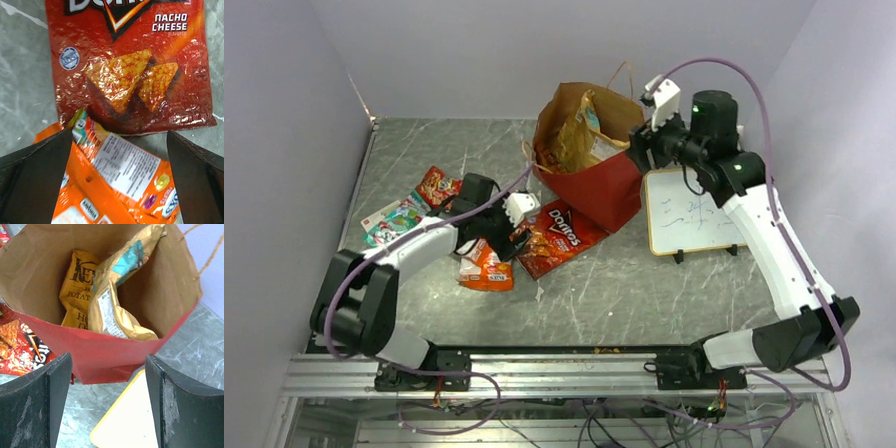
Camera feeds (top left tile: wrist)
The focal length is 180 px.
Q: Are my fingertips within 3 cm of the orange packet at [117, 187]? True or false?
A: false
